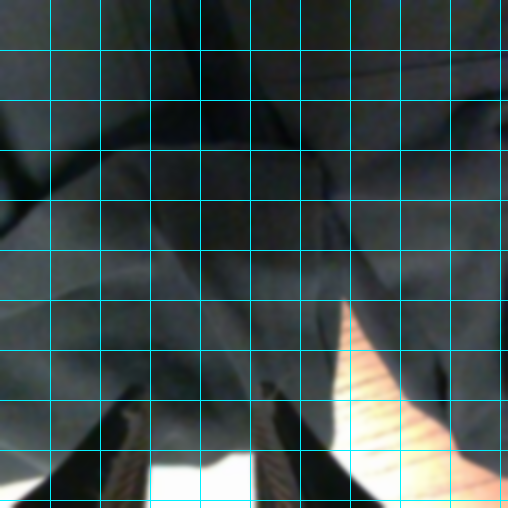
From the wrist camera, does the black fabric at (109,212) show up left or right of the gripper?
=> Left.
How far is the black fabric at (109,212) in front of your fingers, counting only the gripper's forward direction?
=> 0.045 metres.
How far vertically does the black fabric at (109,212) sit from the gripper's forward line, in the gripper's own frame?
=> 0.030 metres up.
